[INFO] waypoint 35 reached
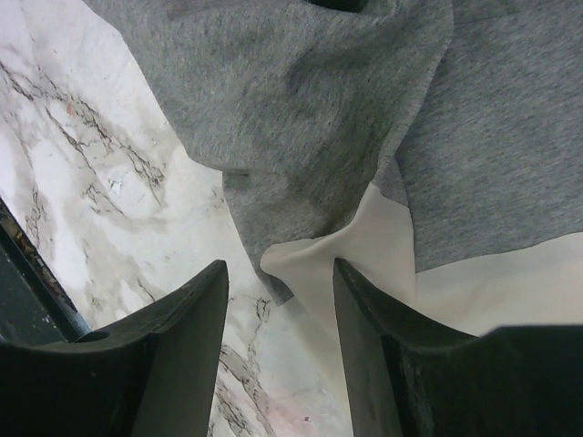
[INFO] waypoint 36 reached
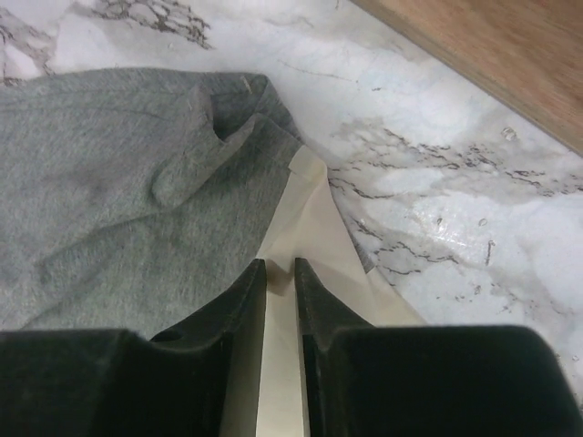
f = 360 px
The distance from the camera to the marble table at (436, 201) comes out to 16.0 cm.
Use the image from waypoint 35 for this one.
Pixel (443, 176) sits 14.4 cm from the camera.
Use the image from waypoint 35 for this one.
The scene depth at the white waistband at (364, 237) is 14.4 cm.
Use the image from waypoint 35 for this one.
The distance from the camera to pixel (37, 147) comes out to 21.3 cm.
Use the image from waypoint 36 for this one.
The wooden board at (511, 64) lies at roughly 13.9 cm from the camera.
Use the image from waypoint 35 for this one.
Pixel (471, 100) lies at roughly 13.4 cm from the camera.
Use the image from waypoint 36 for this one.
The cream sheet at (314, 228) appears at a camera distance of 15.9 cm.
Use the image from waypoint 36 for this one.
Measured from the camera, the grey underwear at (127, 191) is 14.2 cm away.
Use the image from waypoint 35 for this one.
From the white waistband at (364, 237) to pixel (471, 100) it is 6.5 cm.
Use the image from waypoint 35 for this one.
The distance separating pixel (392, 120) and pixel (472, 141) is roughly 3.7 cm.
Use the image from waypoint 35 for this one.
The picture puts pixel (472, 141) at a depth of 13.8 cm.
